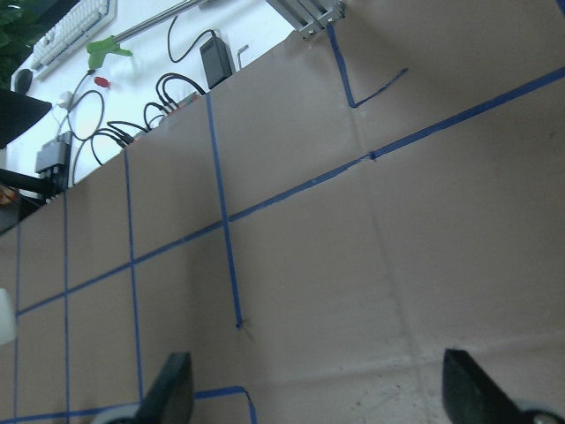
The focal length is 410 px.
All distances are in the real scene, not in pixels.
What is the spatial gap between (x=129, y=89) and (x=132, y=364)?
65.3cm

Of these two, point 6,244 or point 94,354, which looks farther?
point 6,244

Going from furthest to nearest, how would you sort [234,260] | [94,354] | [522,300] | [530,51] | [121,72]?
[121,72], [94,354], [234,260], [530,51], [522,300]

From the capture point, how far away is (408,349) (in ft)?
1.453

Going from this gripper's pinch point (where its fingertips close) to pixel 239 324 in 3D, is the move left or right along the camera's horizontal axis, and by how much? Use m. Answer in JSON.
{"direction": "left", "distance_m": 0.075}

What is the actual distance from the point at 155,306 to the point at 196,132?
30.7cm

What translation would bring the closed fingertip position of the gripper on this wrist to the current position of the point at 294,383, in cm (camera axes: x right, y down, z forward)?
(0.1, 15.9, 35.7)

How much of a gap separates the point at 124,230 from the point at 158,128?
0.674 feet

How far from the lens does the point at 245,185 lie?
2.039ft

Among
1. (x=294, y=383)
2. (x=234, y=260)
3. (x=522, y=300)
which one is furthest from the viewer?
(x=234, y=260)

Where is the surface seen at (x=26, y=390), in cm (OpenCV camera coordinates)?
(-57.5, 39.9, 91.0)

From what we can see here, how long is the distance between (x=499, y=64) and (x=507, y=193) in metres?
0.141

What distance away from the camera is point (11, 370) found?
96.8 centimetres

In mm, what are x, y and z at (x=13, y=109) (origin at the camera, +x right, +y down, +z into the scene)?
(-602, -229, 909)

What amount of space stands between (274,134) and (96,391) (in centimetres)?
57.7

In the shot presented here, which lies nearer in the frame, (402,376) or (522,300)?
(522,300)

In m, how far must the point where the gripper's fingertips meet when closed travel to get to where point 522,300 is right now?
0.314

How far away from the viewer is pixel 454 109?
457 millimetres

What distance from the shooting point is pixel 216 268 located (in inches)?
24.76

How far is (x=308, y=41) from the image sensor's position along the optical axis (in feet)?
1.948

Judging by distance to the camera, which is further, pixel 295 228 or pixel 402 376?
pixel 295 228

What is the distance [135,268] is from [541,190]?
2.099 ft

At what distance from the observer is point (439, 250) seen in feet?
1.448

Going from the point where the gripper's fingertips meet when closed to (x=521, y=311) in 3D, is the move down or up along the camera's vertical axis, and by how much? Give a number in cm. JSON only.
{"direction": "down", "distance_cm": 3.6}

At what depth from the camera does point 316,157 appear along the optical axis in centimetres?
55.4

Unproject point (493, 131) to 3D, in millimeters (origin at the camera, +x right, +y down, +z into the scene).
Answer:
(218, -85, 429)

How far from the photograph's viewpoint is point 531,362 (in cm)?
37.6
